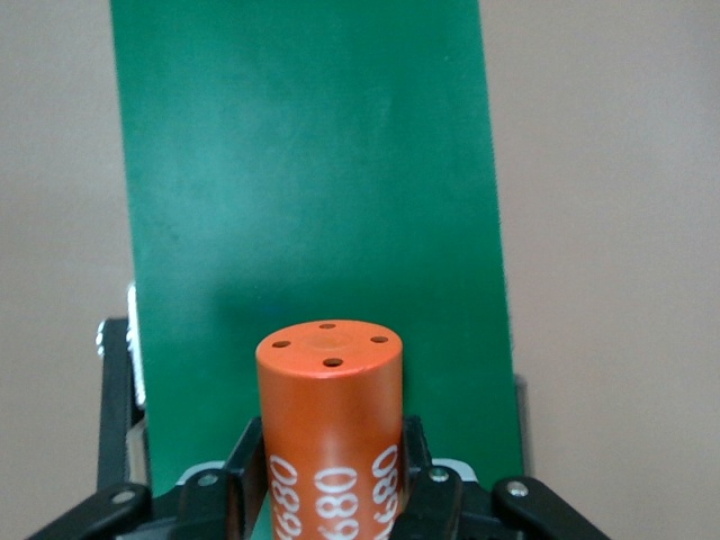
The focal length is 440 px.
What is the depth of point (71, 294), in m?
0.227
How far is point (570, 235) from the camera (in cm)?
26.7
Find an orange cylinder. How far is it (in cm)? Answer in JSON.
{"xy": [329, 374], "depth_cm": 11.7}
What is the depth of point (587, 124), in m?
0.271
